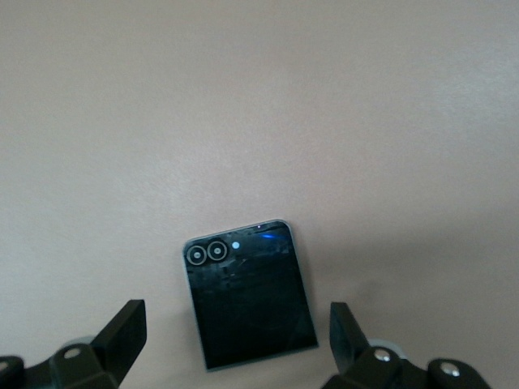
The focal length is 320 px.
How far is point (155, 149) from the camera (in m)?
0.226
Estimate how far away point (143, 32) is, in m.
0.235
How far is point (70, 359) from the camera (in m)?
0.102
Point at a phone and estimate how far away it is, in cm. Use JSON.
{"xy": [244, 275], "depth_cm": 20.7}
